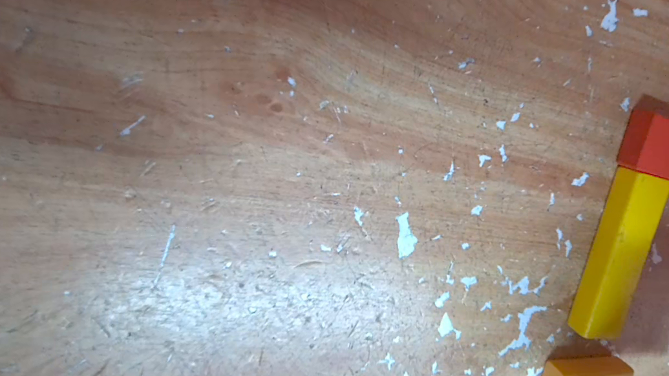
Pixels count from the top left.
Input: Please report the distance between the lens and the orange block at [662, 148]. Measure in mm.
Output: The orange block at [662, 148] sits about 229 mm away.
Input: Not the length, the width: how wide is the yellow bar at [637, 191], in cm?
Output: Around 3.2 cm, I'd say.
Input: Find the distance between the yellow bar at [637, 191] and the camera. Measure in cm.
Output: The camera is 23.0 cm from the yellow bar at [637, 191].
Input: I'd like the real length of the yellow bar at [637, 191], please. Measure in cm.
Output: That's around 8.9 cm.
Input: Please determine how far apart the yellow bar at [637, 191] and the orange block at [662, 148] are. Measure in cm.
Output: Looks like 2.5 cm.
